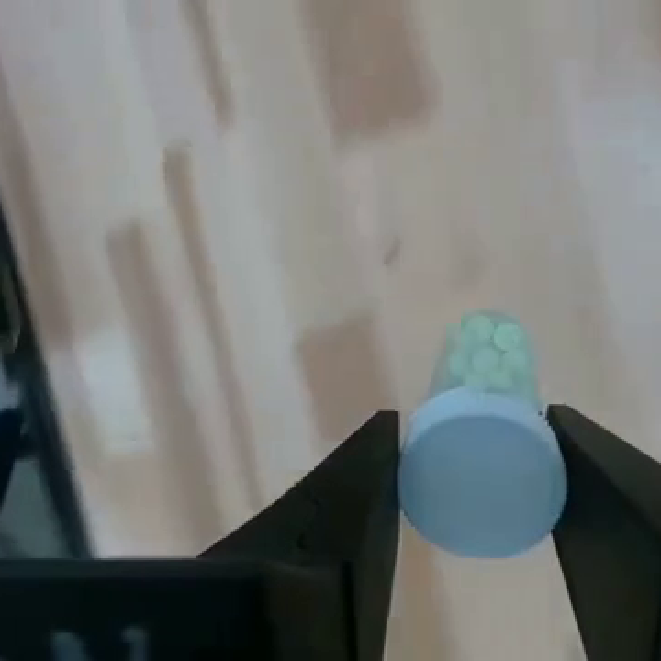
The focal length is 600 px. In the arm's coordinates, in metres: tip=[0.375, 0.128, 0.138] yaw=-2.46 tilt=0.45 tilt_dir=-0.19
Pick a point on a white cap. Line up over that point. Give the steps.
White cap: pixel (483, 481)
Going straight down, the gripper lands at: (466, 434)
Error right in the picture: about 0.007 m
Error up in the picture: about -0.003 m
Picture right, in the arm's axes = (cos(yaw), sin(yaw)) = (cos(-2.46), sin(-2.46)) = (-0.777, -0.630)
Picture up, in the arm's axes = (-sin(yaw), cos(yaw)) = (0.630, -0.777)
Move = error right * picture right + error up * picture up = 0.007 * (-0.777, -0.630) + (-0.003) * (0.630, -0.777) = (-0.007, -0.002) m
Goal = tip + move = (0.375, 0.128) + (-0.007, -0.002) = (0.368, 0.126) m
Distance to move = sqrt((-0.007)^2 + (-0.002)^2) = 0.007 m
Already lined up (within 0.02 m)? 0.007 < 0.02, so yes
